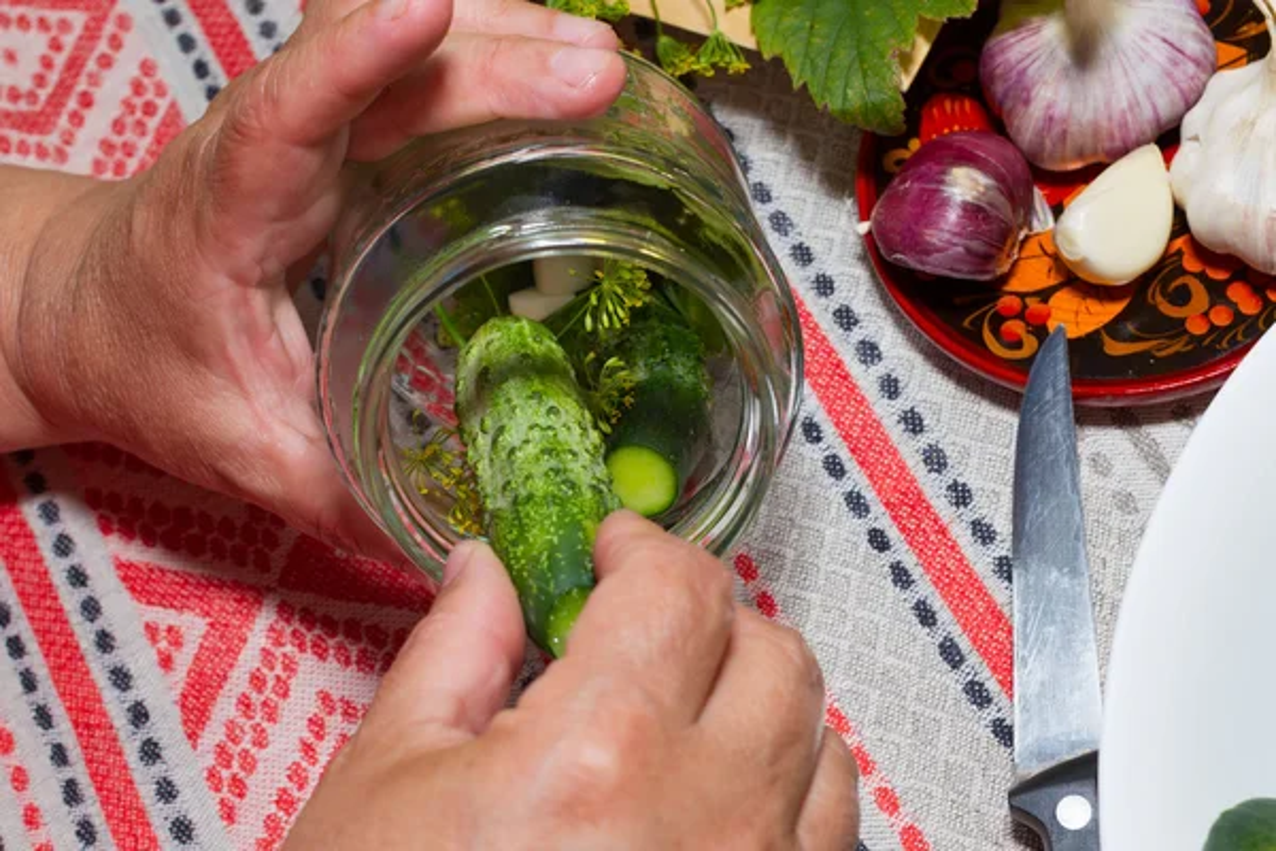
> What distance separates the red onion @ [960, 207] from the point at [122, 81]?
The distance is about 25.5cm.
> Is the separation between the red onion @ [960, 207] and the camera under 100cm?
yes
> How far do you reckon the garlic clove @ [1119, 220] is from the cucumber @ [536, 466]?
18.6cm
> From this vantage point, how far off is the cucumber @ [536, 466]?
Approximately 43.2cm.
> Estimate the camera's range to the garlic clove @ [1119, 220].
I'd say 53.3cm.
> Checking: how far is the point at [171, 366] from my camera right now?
50.7cm, roughly.
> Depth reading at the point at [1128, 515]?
I'd estimate 54.6cm.
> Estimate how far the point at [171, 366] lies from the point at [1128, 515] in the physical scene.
That's roughly 24.9cm.
